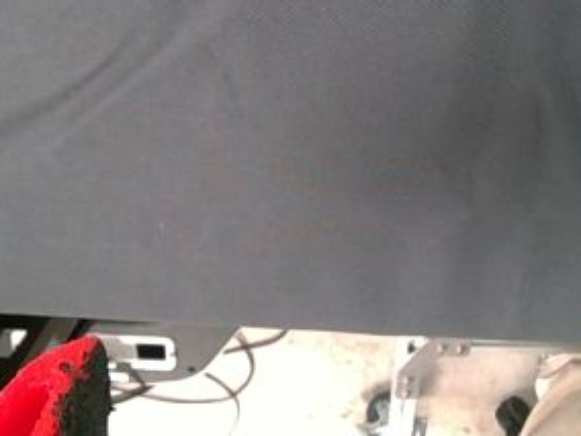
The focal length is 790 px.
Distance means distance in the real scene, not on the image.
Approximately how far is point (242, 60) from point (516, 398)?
1.548 meters

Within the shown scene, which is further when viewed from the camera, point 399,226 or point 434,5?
point 399,226

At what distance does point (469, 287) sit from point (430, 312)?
0.047 feet

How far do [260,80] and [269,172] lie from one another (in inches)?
1.08

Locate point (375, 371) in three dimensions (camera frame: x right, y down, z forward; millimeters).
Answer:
(168, 302, 1586)

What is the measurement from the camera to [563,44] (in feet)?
0.623

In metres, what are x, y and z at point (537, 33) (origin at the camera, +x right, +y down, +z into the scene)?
(0.060, -0.045, 0.189)

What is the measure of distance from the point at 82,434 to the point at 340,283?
0.501 feet

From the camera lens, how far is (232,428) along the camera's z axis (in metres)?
1.720

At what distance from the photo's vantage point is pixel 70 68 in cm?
19.9

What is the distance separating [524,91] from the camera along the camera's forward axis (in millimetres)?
197

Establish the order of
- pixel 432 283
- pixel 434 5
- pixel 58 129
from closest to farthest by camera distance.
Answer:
pixel 434 5 < pixel 58 129 < pixel 432 283

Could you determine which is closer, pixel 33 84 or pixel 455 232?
pixel 33 84

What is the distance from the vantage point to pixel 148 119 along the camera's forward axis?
0.679 ft

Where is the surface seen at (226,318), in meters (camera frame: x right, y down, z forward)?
(-0.020, 0.031, 0.246)

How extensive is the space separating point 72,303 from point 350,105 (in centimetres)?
10.9

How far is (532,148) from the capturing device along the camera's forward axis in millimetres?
207

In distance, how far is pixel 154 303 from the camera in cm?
24.4

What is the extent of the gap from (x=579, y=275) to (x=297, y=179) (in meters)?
0.087

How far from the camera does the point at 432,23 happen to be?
18.9 cm

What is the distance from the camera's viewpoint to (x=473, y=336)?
245mm

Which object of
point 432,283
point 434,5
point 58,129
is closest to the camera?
point 434,5

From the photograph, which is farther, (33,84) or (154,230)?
(154,230)
